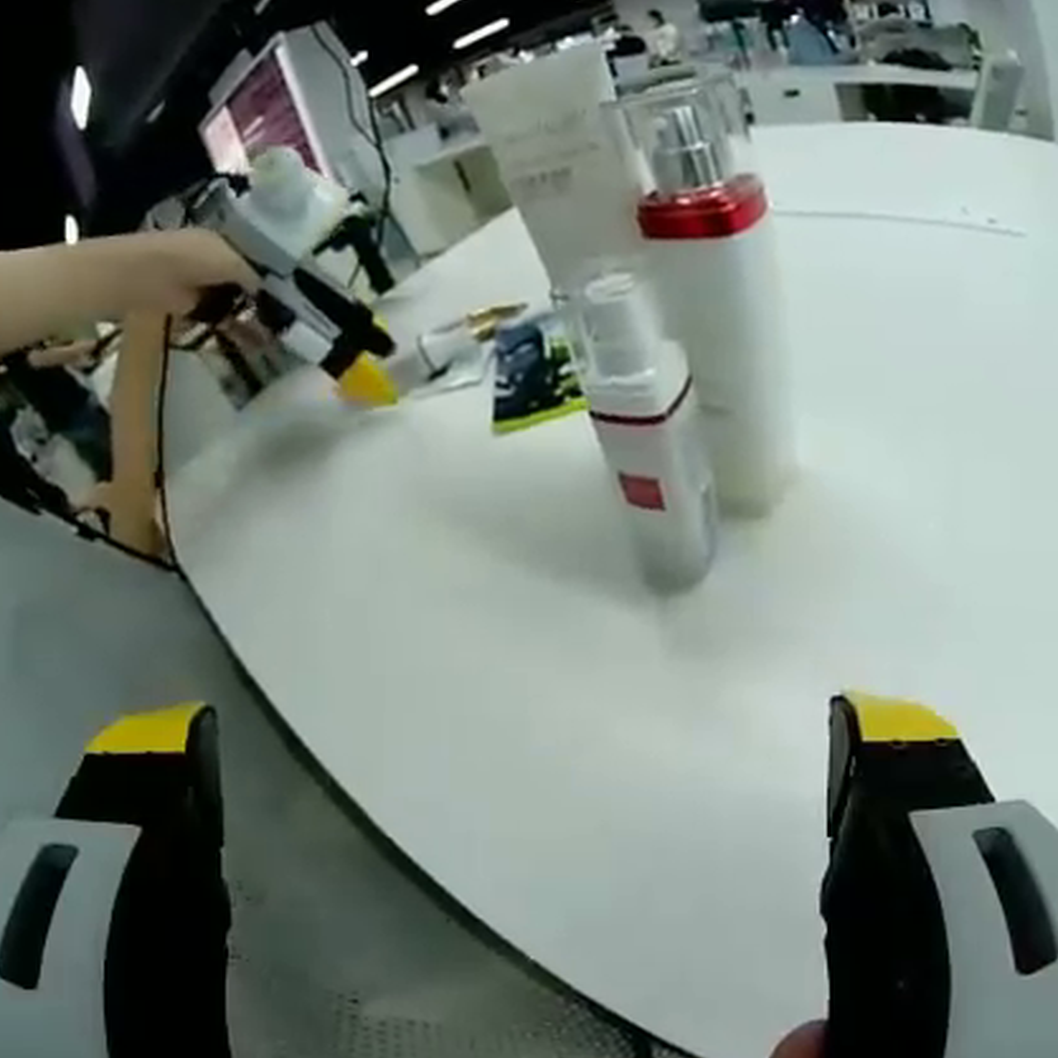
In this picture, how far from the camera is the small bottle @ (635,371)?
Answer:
Looks like 149 mm.
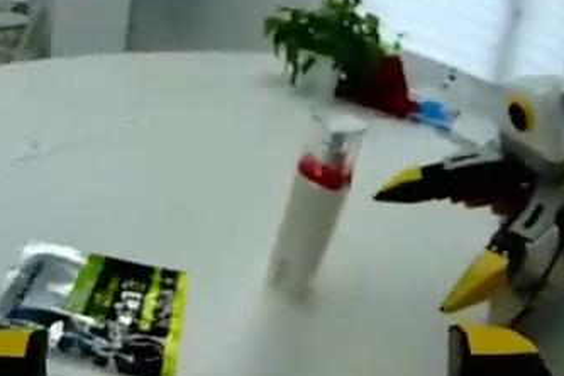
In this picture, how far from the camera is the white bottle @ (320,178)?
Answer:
Looks like 265 mm.
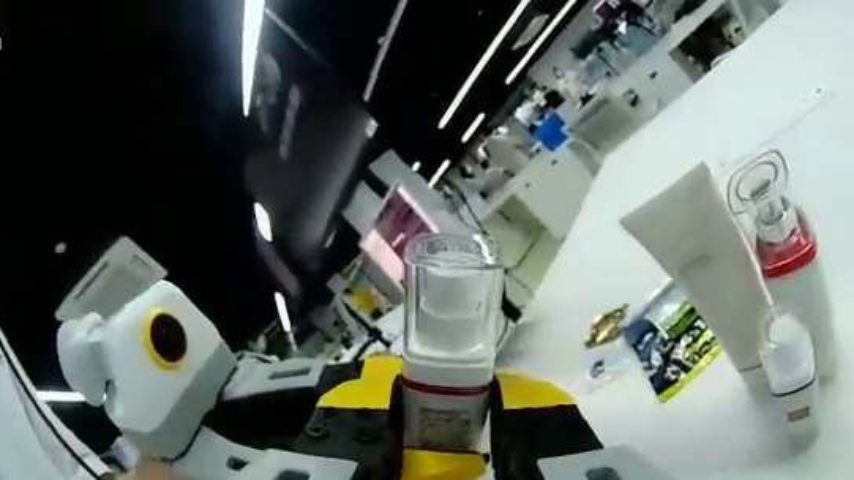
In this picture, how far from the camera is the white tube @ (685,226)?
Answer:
Looks like 146 mm.
